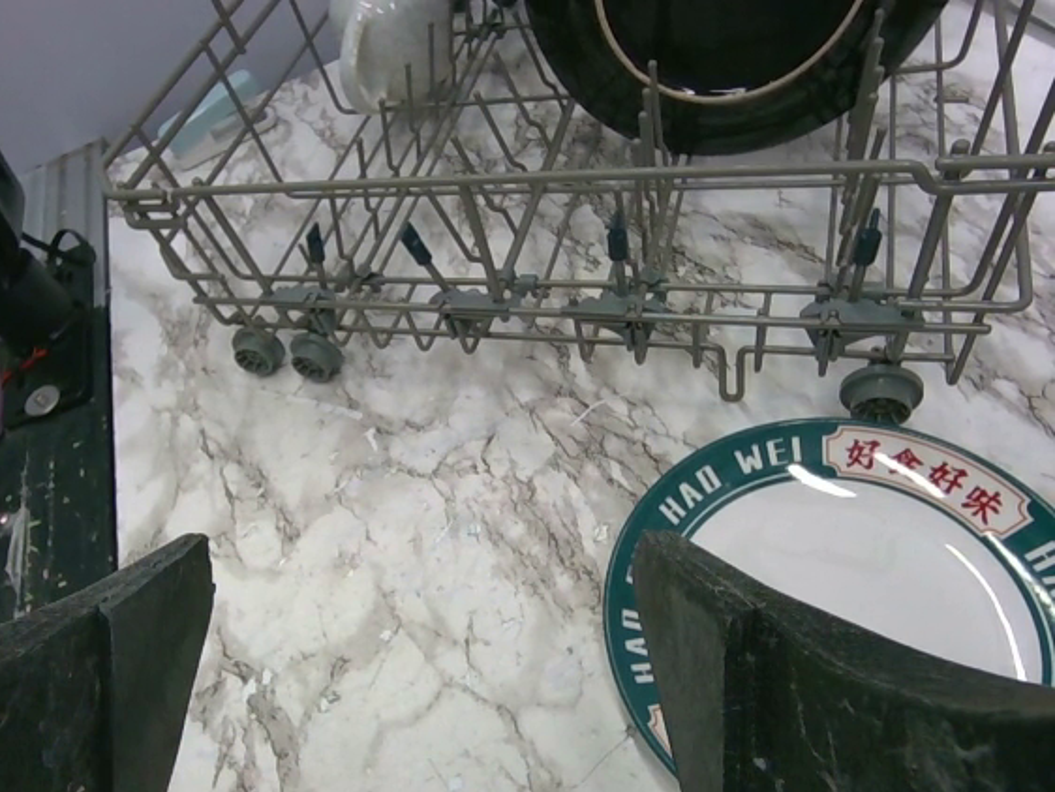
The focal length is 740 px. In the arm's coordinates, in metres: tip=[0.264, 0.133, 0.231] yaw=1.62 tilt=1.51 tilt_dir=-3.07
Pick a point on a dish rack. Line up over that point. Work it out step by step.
Dish rack: pixel (473, 214)
Spot straight below the gripper: (558, 778)
Offset right in the picture: about -0.001 m
Offset up in the picture: about 0.209 m
Picture right, in the arm's axes = (cos(yaw), sin(yaw)) = (cos(1.62), sin(1.62)) = (-0.049, 0.999)
Picture up, in the arm's axes = (-sin(yaw), cos(yaw)) = (-0.999, -0.049)
Move = offset right * picture right + offset up * picture up = -0.001 * (-0.049, 0.999) + 0.209 * (-0.999, -0.049) = (-0.209, -0.011) m
Target = tip + move = (0.264, 0.133) + (-0.209, -0.011) = (0.055, 0.122) m
Distance to move = sqrt((-0.209)^2 + (-0.011)^2) = 0.209 m
Already lined up (within 0.02 m)? 0.209 >= 0.02, so no
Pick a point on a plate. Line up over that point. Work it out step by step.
Plate: pixel (886, 526)
Spot straight below the gripper: (558, 778)
Offset right in the picture: about 0.166 m
Offset up in the picture: about 0.099 m
Picture right, in the arm's axes = (cos(yaw), sin(yaw)) = (cos(1.62), sin(1.62)) = (-0.049, 0.999)
Picture up, in the arm's axes = (-sin(yaw), cos(yaw)) = (-0.999, -0.049)
Move = offset right * picture right + offset up * picture up = 0.166 * (-0.049, 0.999) + 0.099 * (-0.999, -0.049) = (-0.107, 0.161) m
Target = tip + move = (0.264, 0.133) + (-0.107, 0.161) = (0.157, 0.294) m
Distance to move = sqrt((-0.107)^2 + 0.161^2) = 0.193 m
Already lined up (within 0.02 m)? 0.193 >= 0.02, so no
